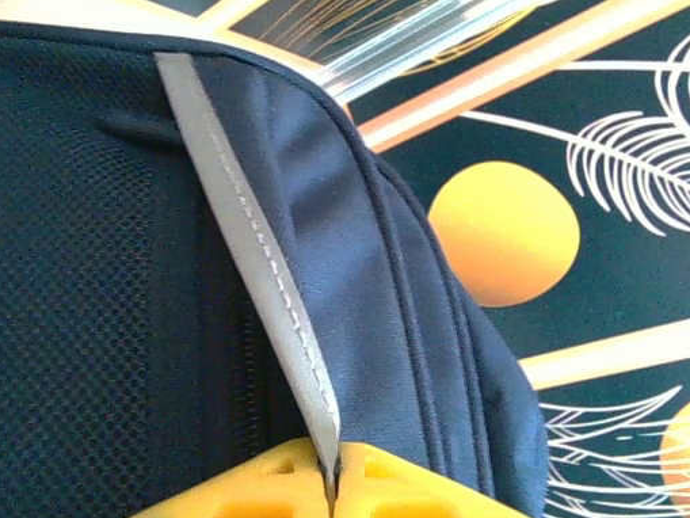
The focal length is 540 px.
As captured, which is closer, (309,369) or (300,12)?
(309,369)

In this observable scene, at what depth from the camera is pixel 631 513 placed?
2.146ft

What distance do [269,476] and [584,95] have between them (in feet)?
2.083

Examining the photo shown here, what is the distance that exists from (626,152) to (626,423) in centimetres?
31.5

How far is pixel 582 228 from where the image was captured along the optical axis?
2.063ft

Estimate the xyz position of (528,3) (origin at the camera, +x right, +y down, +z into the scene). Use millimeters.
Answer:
(203, -283, 610)

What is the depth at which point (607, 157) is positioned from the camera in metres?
0.608

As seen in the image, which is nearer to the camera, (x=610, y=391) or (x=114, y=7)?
(x=114, y=7)

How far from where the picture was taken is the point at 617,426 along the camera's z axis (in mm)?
646

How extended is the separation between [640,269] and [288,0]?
47.0 centimetres

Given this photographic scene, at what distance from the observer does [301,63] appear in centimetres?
62.9

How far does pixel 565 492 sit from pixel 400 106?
0.531 m

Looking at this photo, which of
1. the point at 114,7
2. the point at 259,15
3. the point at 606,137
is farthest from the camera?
the point at 606,137

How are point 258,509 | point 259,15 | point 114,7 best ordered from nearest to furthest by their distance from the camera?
point 258,509 < point 114,7 < point 259,15

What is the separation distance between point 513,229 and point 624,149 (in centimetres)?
14.4

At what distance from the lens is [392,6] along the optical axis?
22.63 inches

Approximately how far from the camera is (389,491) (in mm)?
72

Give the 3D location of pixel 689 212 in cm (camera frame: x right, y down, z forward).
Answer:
(36.6, -4.9, 58.6)

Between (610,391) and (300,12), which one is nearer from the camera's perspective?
(300,12)

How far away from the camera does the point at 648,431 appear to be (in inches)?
24.96

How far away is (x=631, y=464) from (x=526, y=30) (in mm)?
522

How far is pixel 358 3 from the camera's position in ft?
1.755

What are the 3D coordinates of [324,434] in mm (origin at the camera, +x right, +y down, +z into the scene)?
(-3, 27, 81)
